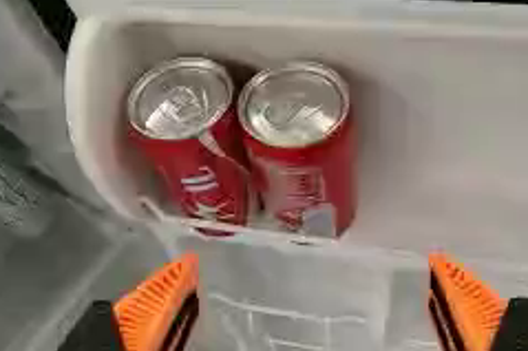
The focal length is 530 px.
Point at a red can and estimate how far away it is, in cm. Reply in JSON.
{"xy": [294, 107], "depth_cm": 25.3}
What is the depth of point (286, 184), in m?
0.26
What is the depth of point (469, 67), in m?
0.25
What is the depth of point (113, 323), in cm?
14.3
